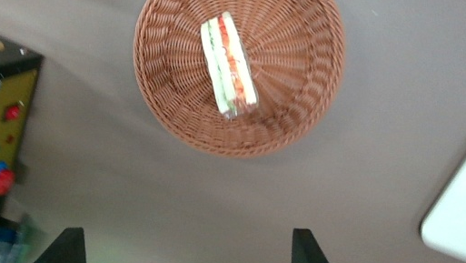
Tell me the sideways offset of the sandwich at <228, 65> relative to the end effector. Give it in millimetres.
right: 28 mm
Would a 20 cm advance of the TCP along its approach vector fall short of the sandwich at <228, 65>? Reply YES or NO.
YES
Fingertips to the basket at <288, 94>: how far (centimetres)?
~40.9 cm
